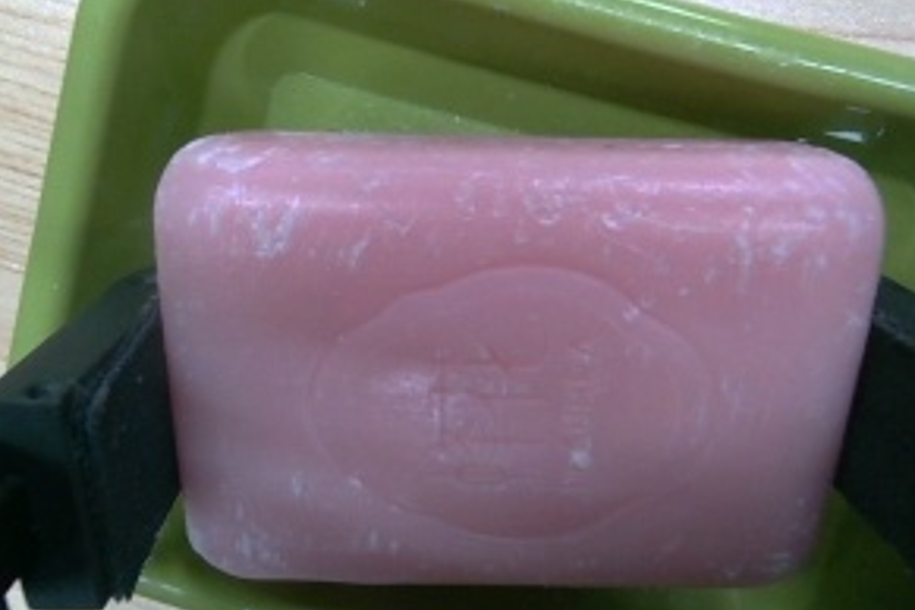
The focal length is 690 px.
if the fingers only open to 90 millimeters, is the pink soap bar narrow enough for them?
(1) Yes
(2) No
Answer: 1
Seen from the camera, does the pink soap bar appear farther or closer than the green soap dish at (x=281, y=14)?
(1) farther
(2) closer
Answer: 2
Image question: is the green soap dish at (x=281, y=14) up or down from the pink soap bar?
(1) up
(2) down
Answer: 1
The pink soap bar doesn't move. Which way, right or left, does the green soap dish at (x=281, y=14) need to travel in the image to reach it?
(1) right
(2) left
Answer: 1
